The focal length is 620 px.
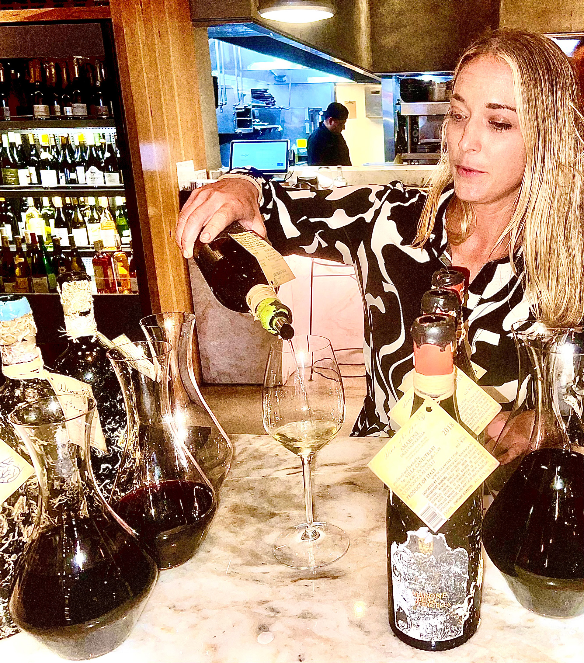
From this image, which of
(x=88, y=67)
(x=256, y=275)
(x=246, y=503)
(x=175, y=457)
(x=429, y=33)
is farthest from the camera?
(x=429, y=33)

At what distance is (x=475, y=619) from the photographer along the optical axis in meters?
0.60

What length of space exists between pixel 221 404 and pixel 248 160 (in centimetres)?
168

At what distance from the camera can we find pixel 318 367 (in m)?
0.76

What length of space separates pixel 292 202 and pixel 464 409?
2.73 feet

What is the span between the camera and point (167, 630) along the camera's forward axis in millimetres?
634

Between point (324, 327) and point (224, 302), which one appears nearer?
point (224, 302)

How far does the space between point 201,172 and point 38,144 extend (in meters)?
0.90

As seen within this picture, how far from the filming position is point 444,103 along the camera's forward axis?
223 inches

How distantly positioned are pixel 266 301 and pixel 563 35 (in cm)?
513

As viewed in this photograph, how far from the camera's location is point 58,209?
346cm

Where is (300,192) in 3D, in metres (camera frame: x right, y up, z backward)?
(0.02, 0.31, -1.39)

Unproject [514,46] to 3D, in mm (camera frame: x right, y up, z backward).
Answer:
(398, 509, -1110)

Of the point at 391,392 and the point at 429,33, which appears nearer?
the point at 391,392

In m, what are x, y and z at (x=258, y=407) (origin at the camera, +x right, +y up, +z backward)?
(-0.18, -0.41, -3.29)

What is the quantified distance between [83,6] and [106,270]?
1.29 meters

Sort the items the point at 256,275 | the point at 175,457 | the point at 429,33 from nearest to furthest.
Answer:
the point at 175,457 → the point at 256,275 → the point at 429,33

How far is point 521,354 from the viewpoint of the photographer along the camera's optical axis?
62 cm

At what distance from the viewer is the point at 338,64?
4207mm

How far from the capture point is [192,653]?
61 cm

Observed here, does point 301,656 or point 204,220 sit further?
point 204,220

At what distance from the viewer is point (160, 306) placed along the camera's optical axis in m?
3.24

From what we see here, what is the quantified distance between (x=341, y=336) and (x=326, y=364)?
260cm
